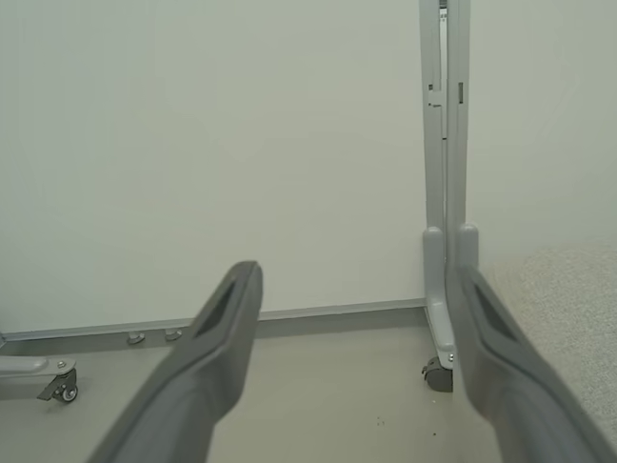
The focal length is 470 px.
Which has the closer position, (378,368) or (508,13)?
(508,13)

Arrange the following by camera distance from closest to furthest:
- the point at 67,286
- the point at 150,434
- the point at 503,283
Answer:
the point at 150,434 → the point at 503,283 → the point at 67,286

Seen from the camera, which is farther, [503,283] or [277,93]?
[277,93]

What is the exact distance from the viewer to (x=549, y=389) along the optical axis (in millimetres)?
73

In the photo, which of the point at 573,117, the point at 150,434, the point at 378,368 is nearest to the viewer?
the point at 150,434

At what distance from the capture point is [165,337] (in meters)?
1.104

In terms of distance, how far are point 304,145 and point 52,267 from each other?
0.586 metres

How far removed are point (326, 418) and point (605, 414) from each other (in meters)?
0.557

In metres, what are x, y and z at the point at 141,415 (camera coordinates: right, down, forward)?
(-0.025, 0.028, 0.072)

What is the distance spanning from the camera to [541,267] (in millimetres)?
491

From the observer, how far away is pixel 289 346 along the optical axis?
1.009 m

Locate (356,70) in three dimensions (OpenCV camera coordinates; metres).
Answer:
(0.083, -0.275, 0.802)

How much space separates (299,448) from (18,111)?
768 millimetres

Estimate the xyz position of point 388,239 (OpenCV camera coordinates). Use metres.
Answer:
(0.157, 0.017, 0.917)

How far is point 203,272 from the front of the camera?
974mm

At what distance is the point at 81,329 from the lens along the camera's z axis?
105.0 cm

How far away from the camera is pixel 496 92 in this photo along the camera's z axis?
793mm

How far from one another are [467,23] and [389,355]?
62.4 centimetres

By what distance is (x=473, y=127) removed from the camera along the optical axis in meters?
0.818

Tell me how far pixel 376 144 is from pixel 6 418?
89.2 cm

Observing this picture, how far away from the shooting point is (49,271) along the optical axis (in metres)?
0.996

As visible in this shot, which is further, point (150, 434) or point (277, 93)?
point (277, 93)
